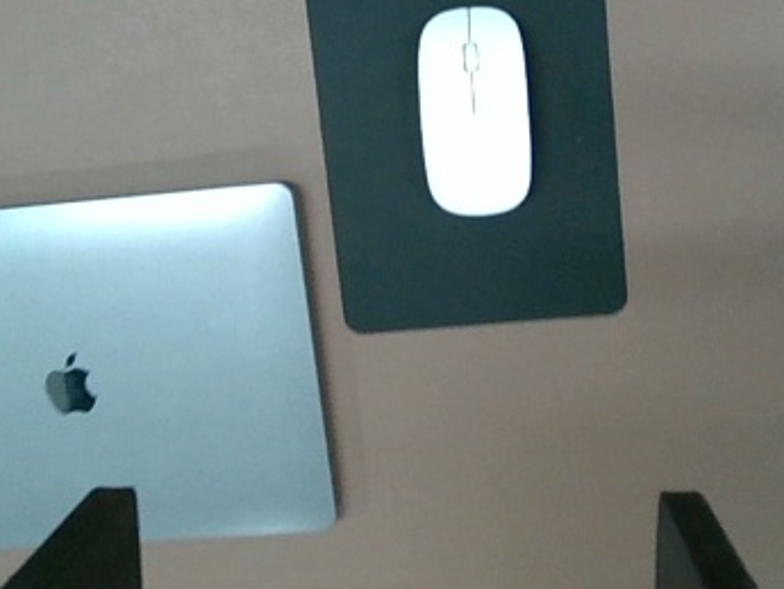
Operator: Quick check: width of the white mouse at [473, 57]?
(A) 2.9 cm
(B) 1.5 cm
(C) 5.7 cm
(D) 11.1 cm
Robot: (C) 5.7 cm
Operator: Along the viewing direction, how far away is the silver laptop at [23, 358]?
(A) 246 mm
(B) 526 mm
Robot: (B) 526 mm
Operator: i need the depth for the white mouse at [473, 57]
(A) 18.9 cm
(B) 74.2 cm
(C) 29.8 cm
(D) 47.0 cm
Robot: (D) 47.0 cm
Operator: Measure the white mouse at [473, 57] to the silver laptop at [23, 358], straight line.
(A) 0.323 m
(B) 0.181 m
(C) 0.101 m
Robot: (A) 0.323 m
